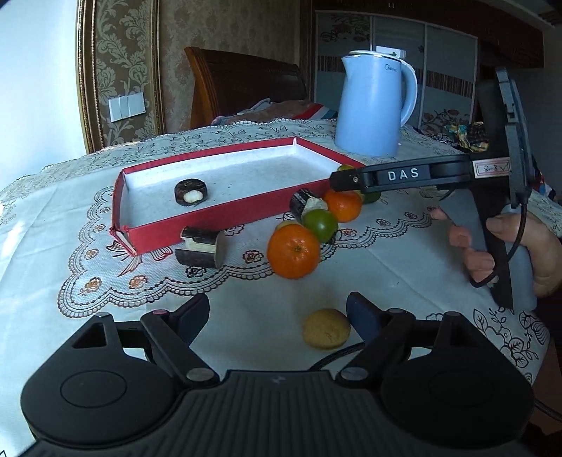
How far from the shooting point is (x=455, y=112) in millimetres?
2739

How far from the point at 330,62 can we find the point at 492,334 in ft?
12.978

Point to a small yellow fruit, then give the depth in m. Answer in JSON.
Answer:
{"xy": [326, 328], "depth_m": 0.152}

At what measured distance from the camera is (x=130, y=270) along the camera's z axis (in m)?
0.212

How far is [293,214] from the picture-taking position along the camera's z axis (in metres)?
0.301

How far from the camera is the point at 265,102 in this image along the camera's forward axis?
1.660 metres

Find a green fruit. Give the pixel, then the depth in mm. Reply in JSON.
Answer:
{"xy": [320, 224], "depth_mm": 243}

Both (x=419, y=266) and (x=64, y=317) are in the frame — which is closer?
(x=64, y=317)

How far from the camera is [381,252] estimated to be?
24.5cm

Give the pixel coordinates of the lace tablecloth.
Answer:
(105,281)

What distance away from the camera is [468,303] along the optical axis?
0.178 m

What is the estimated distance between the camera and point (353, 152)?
0.534 meters

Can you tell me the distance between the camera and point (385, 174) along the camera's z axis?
0.170 m

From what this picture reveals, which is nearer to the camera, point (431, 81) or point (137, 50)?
point (137, 50)

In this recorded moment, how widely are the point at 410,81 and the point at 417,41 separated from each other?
338.9 cm

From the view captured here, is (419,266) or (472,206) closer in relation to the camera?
(472,206)

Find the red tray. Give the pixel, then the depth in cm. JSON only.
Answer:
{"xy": [228, 214], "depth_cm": 25.8}

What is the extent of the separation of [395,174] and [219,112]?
1.283 m

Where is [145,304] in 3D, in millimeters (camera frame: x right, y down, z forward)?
(-103, 55, 181)

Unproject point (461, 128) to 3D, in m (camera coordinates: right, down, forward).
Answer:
(1.138, -0.657, 1.247)

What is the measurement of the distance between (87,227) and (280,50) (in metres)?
2.503
